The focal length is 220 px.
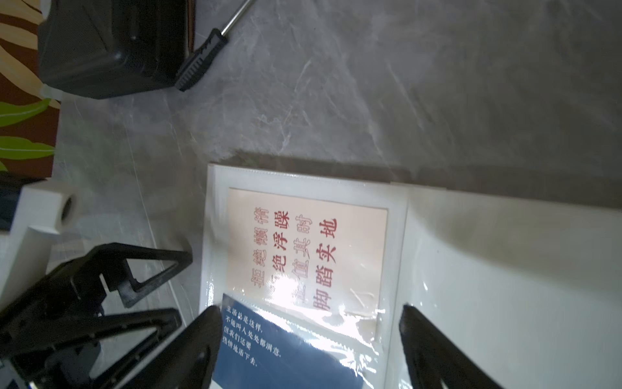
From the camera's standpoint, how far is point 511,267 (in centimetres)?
12.3

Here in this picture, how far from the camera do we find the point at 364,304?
0.16 m

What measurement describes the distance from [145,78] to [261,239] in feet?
0.65

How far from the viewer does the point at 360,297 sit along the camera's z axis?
0.16m

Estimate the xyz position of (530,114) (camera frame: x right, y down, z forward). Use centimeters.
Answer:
(12.9, -4.3, 12.7)

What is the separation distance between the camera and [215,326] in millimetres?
90

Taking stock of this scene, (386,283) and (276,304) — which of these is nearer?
(386,283)

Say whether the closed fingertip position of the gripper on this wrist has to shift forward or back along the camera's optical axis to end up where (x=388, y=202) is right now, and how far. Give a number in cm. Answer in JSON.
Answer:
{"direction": "forward", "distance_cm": 5.7}

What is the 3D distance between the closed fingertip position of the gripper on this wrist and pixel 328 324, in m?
0.10

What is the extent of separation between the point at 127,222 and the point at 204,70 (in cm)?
23.1

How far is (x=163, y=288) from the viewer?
10.93 inches

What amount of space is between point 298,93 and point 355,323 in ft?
0.59

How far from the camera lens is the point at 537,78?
125 mm

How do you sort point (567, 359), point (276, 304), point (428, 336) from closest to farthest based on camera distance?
point (428, 336), point (567, 359), point (276, 304)

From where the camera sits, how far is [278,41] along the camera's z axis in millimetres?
196

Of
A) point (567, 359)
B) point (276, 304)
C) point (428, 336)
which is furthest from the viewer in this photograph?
point (276, 304)

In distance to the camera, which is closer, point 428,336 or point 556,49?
point 428,336

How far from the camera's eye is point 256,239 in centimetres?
20.0

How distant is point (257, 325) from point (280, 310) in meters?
0.03

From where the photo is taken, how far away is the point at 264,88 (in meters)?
0.20

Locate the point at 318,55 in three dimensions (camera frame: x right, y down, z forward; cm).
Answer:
(0.8, -10.6, 18.0)

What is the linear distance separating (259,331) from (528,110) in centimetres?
25.2

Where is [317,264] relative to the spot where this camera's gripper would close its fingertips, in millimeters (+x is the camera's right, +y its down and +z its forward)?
(6, 3, 81)

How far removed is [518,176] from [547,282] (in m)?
0.06

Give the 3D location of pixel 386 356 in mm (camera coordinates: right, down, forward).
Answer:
(56, 109, 157)

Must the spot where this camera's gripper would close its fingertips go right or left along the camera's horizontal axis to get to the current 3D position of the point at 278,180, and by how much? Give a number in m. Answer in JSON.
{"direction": "left", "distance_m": 0.027}

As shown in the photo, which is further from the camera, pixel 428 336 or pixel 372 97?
pixel 372 97
